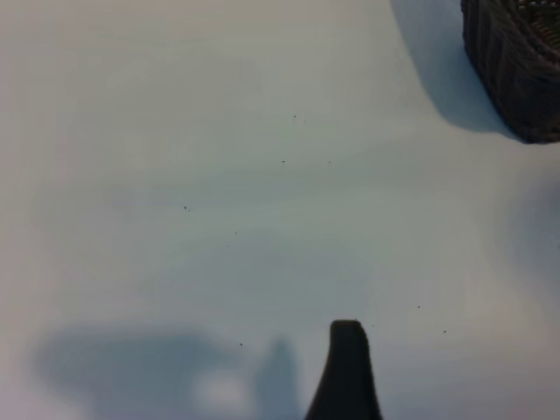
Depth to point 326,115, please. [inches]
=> approx. 13.6 in
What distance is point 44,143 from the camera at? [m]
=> approx. 0.325 m
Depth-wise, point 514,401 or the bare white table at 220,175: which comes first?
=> point 514,401
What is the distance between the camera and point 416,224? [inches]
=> approx. 12.0 in
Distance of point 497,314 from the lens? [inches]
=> approx. 10.9 in
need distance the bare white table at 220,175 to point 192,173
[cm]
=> approx. 1.9 cm
